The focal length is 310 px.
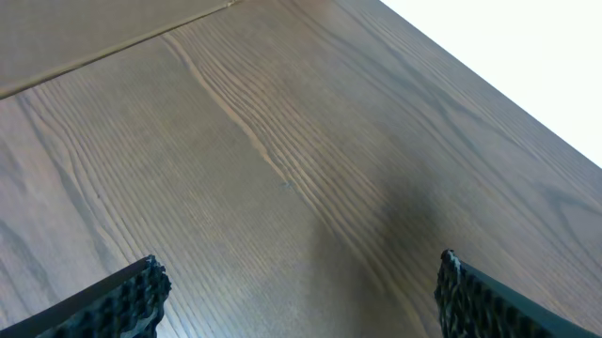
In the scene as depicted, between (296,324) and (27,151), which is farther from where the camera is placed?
(27,151)

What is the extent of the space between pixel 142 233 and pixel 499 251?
386 millimetres

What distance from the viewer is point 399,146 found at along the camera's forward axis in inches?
15.33

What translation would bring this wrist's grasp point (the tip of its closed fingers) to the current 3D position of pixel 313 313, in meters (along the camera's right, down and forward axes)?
(0.011, 0.103, 0.194)

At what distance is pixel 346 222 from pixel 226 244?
0.129 m

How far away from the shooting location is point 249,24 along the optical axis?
459 mm

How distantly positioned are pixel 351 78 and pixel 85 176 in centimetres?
34.9

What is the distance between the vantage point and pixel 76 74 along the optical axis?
1.248ft

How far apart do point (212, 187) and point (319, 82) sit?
0.678 ft

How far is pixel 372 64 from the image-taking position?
0.453 metres

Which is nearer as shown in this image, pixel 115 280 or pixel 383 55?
pixel 115 280

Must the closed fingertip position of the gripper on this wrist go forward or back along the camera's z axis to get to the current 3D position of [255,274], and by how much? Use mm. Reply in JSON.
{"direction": "forward", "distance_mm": 204}

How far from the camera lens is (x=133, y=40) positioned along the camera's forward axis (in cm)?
41.7

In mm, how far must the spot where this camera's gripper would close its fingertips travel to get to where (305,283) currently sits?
220

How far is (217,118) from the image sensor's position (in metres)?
0.375

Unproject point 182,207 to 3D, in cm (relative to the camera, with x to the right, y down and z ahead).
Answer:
(-12.6, 3.9, 32.0)

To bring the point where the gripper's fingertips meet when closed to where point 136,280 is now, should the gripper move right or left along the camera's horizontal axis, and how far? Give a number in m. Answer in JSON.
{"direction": "left", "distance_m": 0.046}

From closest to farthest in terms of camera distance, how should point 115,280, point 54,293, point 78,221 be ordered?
point 115,280 < point 54,293 < point 78,221

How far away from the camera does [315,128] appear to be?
0.386m

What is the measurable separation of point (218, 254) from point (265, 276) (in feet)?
0.169

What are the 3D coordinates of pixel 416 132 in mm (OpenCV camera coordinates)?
(150, -49, 403)

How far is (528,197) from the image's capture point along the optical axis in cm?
37.9

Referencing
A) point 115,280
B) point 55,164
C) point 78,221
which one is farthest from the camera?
point 55,164

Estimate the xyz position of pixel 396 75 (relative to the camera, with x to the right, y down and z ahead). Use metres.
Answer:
(0.138, -0.139, 0.448)

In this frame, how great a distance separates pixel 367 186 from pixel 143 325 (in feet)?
0.974

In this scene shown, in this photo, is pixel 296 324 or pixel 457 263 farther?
pixel 296 324

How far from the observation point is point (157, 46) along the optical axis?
16.44 inches
